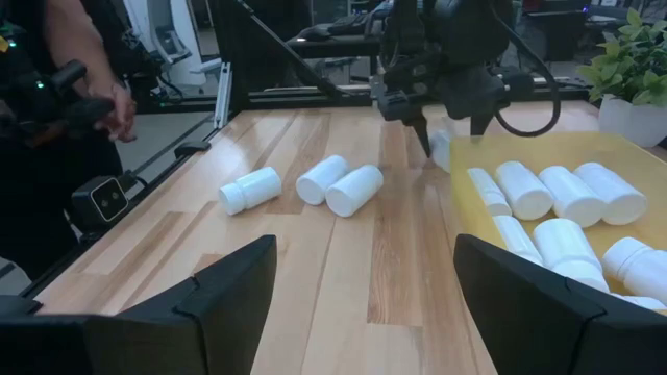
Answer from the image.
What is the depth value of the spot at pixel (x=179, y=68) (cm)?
approximately 352.0 cm

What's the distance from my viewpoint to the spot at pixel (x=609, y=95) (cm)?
approximately 49.3 cm

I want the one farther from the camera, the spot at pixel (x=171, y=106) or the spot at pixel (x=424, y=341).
the spot at pixel (x=171, y=106)

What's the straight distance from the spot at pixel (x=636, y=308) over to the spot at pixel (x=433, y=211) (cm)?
approximately 33.6 cm

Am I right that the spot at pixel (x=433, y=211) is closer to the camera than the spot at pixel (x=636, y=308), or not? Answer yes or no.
no

